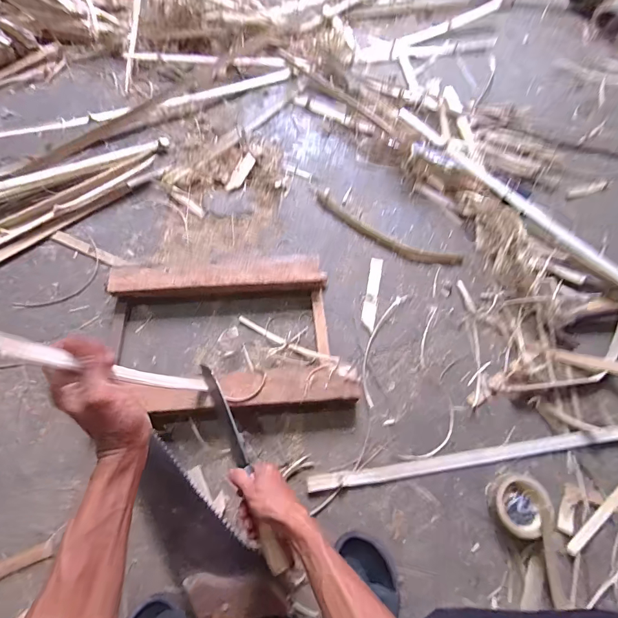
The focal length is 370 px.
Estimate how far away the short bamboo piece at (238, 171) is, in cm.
85.6
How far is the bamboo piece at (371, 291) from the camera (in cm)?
73.4
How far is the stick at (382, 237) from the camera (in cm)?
79.1
